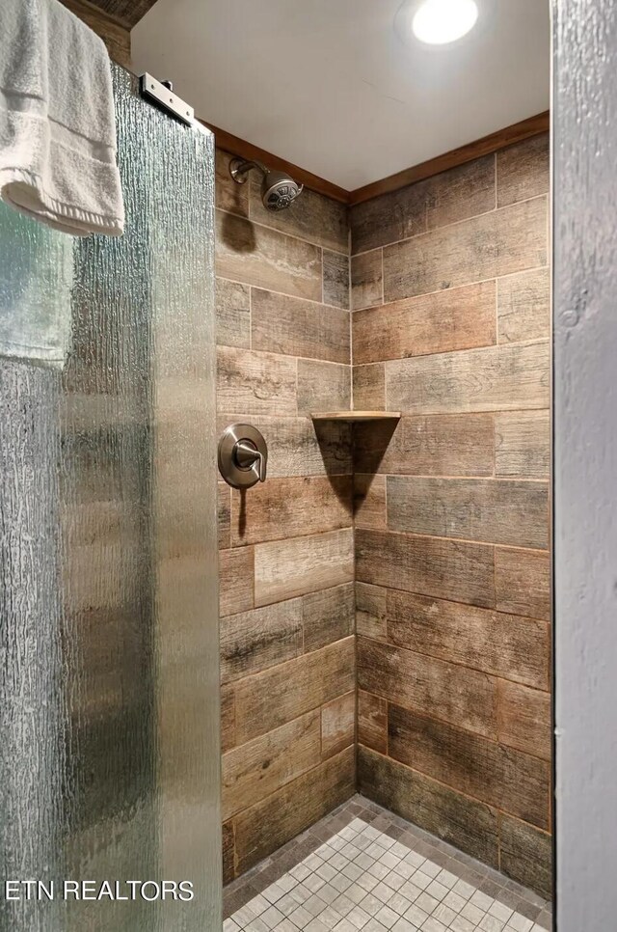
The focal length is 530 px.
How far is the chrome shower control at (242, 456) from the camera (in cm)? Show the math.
Opposite edges: (242, 423), (242, 490)
Real size: about 20.4 cm
Size in the image = 490 - 423 = 67 px
Distance = focal length * real size / size in the image = 530 * 20.4 / 67 = 161.4 cm
